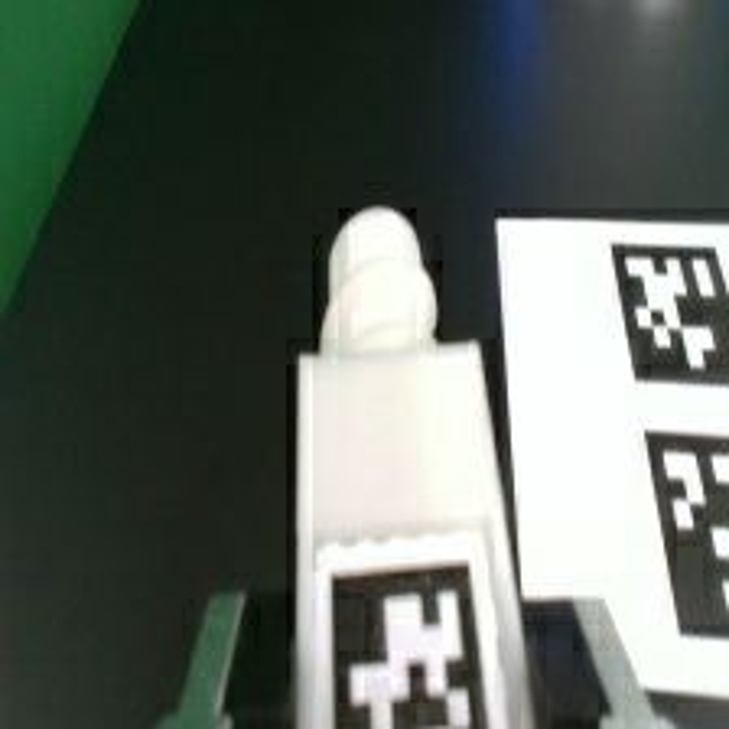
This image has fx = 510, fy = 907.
(1) Looking at this photo, would you say pixel (473, 125) is nearer to the camera than pixel (659, 681)? (Y/N)
Solution: N
(2) Not the pixel distance, the real one: how far is pixel (473, 125) from pixel (138, 541), in centimetres? Number only.
Solution: 21
(3) Is pixel (284, 209) nearer to the point the photo was taken from than pixel (138, 541)? (Y/N)
Solution: N
(4) Between pixel (69, 489) and pixel (447, 180), which is further from where the shot was taken?
Solution: pixel (447, 180)
